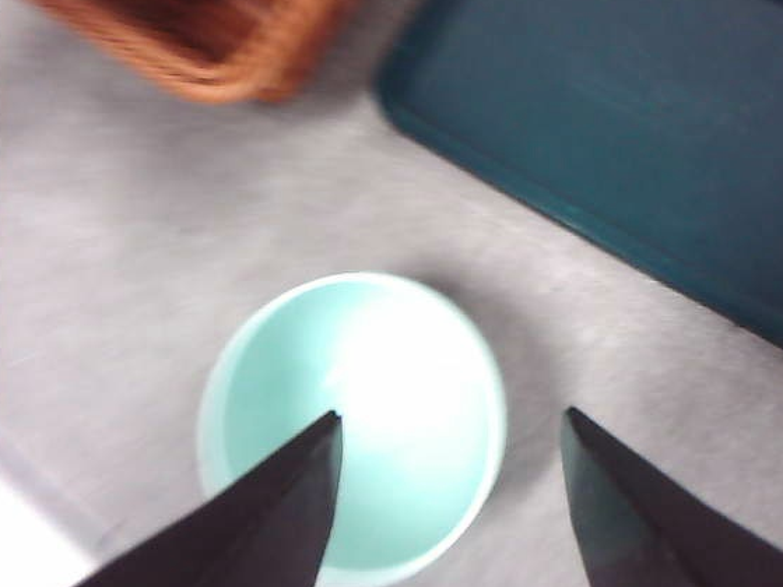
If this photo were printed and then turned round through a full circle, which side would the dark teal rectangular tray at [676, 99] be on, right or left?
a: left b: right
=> b
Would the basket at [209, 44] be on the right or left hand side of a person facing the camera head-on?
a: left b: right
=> b
